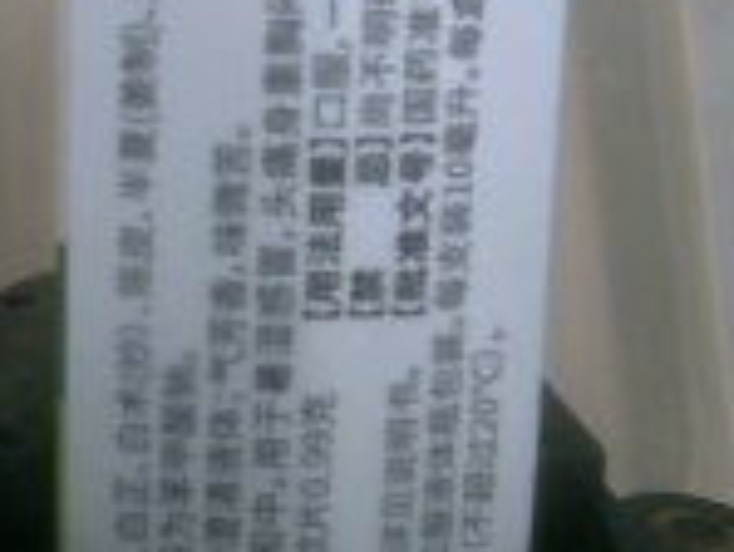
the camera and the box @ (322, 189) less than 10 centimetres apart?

Yes

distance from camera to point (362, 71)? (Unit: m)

0.066 metres

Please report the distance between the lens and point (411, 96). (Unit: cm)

6.7 centimetres

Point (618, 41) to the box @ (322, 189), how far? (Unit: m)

0.244 metres

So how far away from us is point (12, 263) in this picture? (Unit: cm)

25.1 centimetres

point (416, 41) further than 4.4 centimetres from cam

Yes

